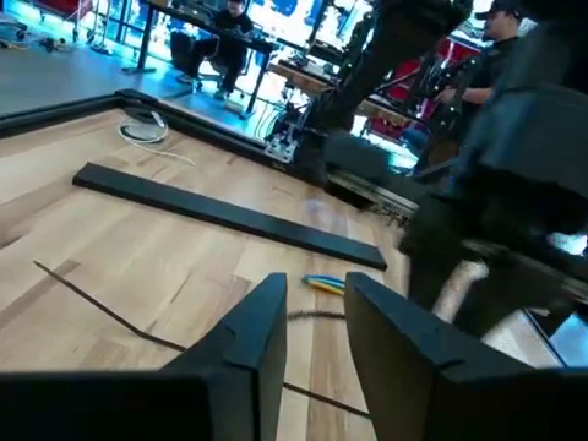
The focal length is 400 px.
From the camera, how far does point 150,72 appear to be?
400.8 centimetres

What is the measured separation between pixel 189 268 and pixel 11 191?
18.8cm

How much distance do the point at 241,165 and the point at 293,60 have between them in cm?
157.9

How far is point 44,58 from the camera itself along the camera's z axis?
11.663ft

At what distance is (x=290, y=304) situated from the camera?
15.10 inches

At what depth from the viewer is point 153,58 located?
3.898 m

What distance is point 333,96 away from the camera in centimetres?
66.1

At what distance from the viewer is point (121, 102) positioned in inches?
27.48

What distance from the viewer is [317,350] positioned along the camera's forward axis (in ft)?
1.112

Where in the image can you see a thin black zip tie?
(120,319)

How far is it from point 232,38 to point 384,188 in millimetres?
3677

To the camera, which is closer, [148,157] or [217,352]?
[217,352]

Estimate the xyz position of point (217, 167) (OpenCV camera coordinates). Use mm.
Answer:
(-122, -84, 628)

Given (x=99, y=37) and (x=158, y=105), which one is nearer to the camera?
(x=158, y=105)

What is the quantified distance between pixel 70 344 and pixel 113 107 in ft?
1.770

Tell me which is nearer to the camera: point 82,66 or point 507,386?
point 507,386

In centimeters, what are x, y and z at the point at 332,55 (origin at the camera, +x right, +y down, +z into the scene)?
(22.1, -95.4, 230.9)

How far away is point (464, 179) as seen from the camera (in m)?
0.177
